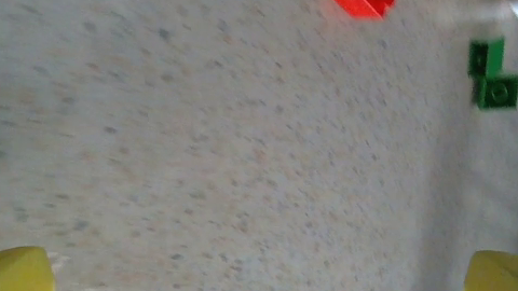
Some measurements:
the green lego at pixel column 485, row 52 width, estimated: 3.0 cm
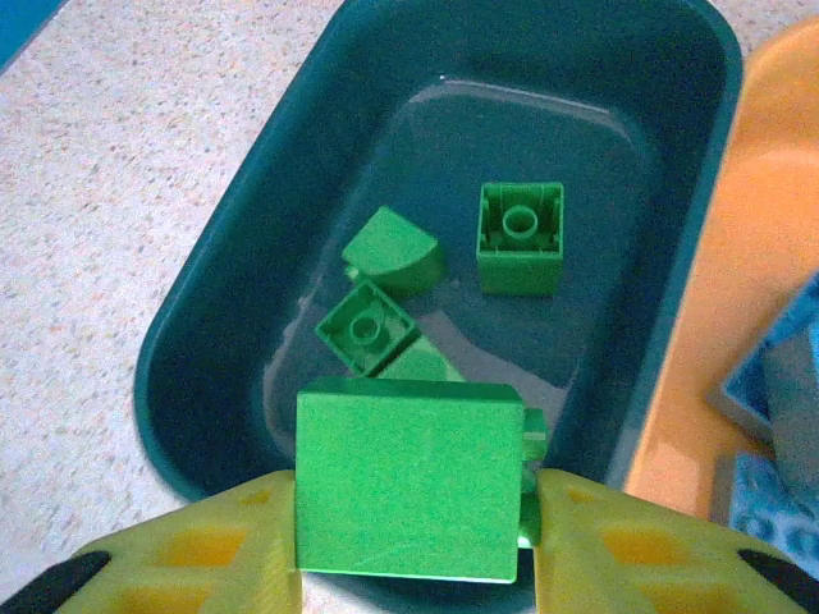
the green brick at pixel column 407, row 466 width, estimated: 3.6 cm
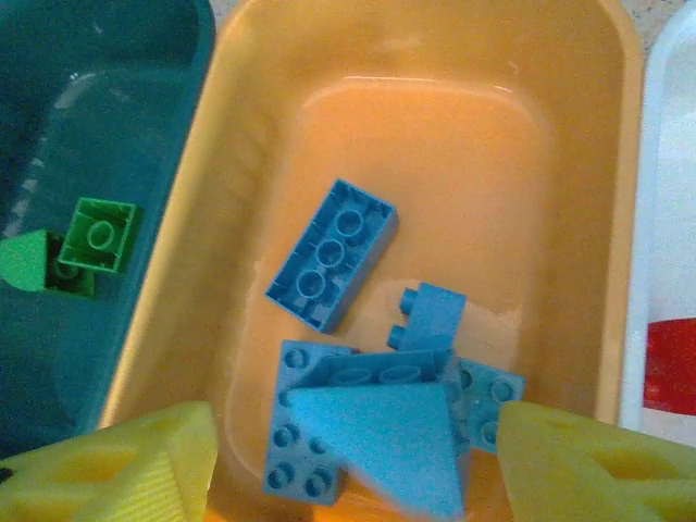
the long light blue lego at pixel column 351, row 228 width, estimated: 3.5 cm
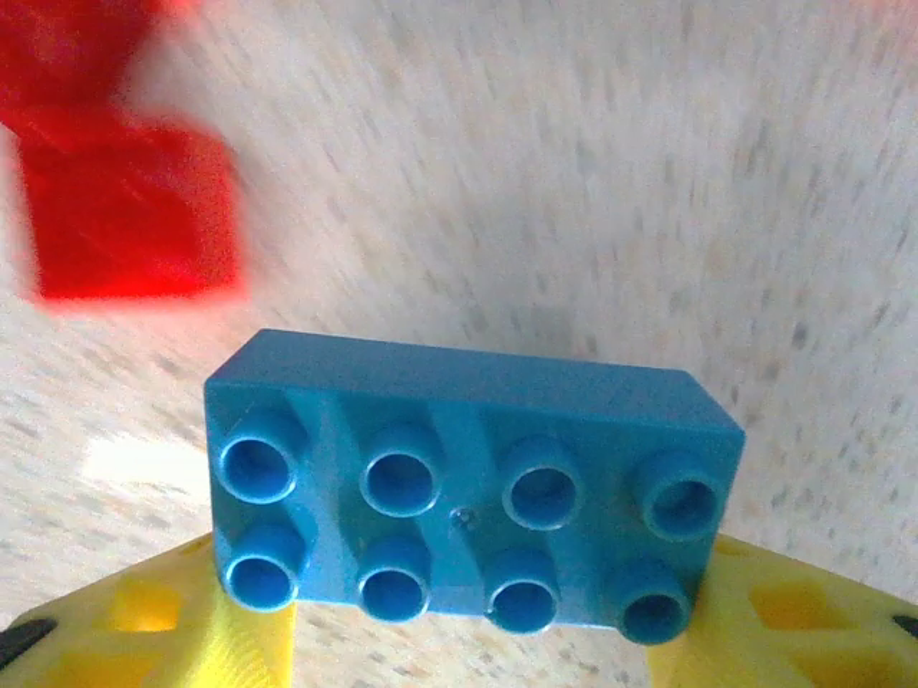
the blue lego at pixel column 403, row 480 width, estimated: 3.6 cm
